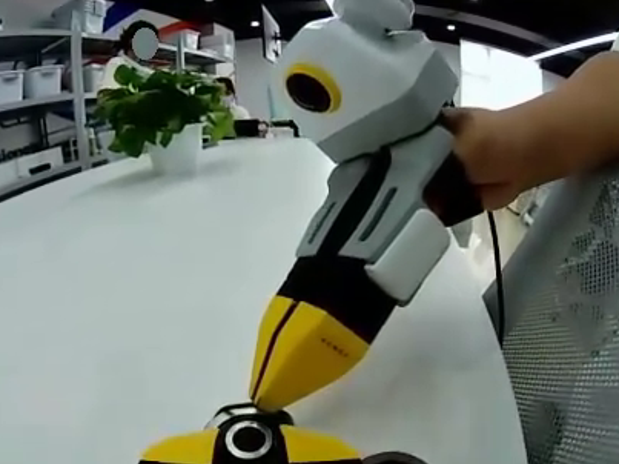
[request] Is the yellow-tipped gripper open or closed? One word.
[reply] Closed
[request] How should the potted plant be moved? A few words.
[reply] Hold the pot, keep it upright.
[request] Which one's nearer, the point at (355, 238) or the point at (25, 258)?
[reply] The point at (355, 238)
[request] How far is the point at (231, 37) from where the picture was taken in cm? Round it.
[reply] Approx. 419 cm
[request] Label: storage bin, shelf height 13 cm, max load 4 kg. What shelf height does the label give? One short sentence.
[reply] The label gives a shelf height of 13 cm.
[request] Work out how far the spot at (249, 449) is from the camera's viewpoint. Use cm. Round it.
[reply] Approx. 11 cm
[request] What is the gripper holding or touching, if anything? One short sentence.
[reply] Its tip appears to be touching a black part with a ring on it at the bottom of the view.
